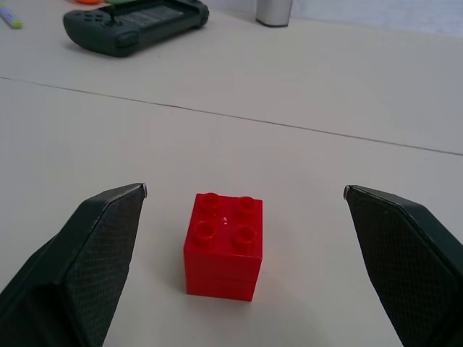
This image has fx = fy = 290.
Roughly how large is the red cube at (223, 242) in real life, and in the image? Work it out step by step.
Actual span ≈ 4.5 cm
Opposite edges: (218, 297), (228, 196)
Apparent span = sqrt((228 - 218)^2 + (297 - 196)^2) = 101 px
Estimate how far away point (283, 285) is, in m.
0.132
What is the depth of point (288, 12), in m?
0.511
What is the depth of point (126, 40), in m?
0.337
